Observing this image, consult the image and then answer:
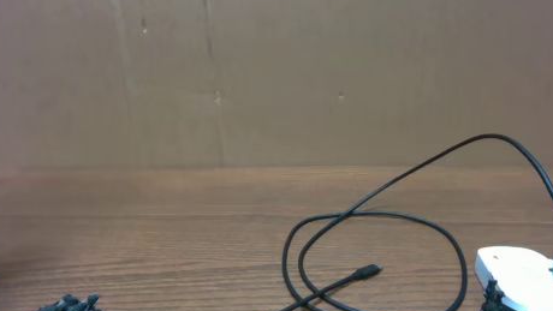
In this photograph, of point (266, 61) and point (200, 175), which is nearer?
point (266, 61)

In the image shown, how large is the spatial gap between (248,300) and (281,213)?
0.16m

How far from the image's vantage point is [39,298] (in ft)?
1.25

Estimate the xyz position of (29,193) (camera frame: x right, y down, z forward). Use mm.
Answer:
(-383, 60, 610)

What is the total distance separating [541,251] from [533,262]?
0.11 meters

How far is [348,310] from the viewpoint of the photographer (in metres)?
0.33

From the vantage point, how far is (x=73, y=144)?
68.6cm

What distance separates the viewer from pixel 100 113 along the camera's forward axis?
65.7 centimetres

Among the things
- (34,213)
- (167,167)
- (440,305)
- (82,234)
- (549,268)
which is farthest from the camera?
(167,167)

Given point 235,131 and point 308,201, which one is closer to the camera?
point 308,201

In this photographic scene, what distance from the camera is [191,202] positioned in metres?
0.55

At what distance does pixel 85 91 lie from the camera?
0.65 meters

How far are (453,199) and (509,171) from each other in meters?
0.14

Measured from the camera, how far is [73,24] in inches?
24.02

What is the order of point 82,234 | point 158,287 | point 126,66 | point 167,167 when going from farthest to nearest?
point 167,167
point 126,66
point 82,234
point 158,287

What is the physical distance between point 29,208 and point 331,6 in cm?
51.6

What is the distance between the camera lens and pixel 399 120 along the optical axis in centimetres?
59.3

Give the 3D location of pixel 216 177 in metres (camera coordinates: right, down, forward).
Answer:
(-0.093, 0.035, 0.620)

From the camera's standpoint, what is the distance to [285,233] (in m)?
0.46

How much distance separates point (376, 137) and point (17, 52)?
0.59 metres

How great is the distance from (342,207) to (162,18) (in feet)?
1.24

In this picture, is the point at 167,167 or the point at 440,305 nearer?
the point at 440,305

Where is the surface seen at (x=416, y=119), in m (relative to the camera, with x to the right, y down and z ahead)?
(0.213, -0.054, 0.589)
